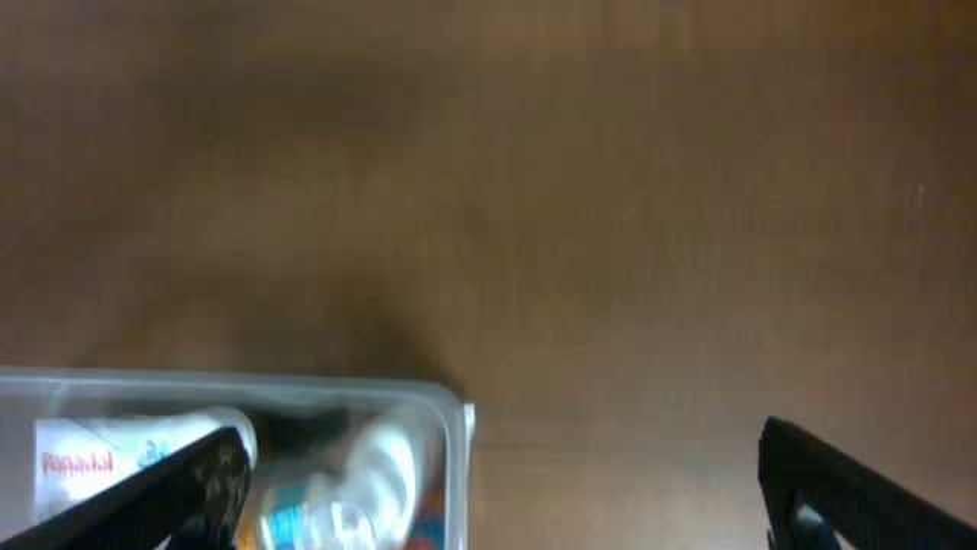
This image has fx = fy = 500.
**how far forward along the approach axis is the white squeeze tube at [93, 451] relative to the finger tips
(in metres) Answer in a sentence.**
The remaining forward travel before the fingers are even with the white squeeze tube at [93, 451] is 0.149 metres.

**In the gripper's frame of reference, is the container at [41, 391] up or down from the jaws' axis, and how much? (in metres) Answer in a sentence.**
The up/down move of the end effector in its own frame that lines it up with the container at [41, 391] is 0.147 metres down.

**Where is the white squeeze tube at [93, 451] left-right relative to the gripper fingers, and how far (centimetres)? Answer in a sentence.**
To line the gripper up with the white squeeze tube at [93, 451], it needs to move 23.4 centimetres left.

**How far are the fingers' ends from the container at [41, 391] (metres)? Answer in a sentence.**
The container at [41, 391] is located 0.399 metres from the end effector's fingertips.

